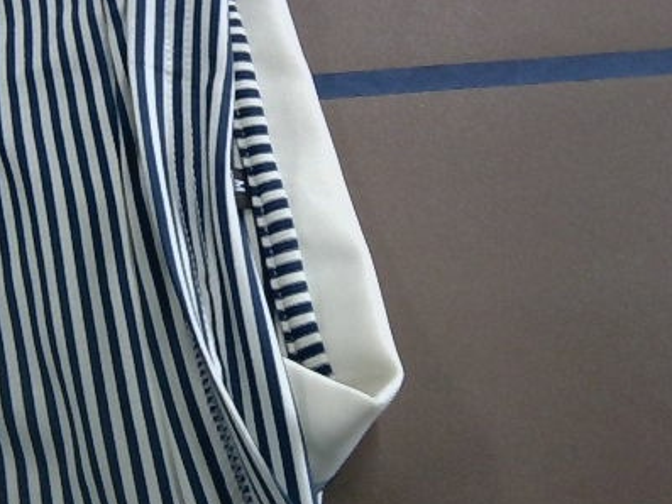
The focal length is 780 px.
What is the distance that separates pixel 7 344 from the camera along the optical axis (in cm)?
22.5

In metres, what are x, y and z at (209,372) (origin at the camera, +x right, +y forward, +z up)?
(-0.034, 0.210, -0.033)

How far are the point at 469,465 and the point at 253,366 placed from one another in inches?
2.84

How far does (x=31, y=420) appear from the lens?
0.219m

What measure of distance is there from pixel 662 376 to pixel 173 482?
14.9cm

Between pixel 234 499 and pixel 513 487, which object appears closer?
pixel 234 499

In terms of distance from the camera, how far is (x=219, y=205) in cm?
22.4

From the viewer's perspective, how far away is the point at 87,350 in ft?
0.722

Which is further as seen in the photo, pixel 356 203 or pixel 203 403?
pixel 356 203

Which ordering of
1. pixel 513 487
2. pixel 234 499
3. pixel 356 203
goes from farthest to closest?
pixel 356 203 > pixel 513 487 > pixel 234 499

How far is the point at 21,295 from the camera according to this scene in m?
0.229

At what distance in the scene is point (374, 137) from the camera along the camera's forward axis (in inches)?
10.46

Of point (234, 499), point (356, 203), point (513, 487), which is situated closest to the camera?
point (234, 499)

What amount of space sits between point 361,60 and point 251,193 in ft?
0.225

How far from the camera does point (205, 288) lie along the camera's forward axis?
0.219 metres

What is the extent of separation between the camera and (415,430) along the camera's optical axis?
0.236 m

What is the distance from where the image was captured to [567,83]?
0.913 feet

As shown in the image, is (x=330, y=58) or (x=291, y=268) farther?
(x=330, y=58)

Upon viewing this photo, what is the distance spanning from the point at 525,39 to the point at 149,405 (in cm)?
17.9

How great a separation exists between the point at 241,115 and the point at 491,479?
0.439 feet

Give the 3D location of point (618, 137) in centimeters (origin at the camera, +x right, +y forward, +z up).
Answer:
(9.4, 27.3, 3.8)

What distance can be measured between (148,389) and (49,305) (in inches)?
1.52

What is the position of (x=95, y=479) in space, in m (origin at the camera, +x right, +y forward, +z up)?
(-0.067, 0.213, -0.063)
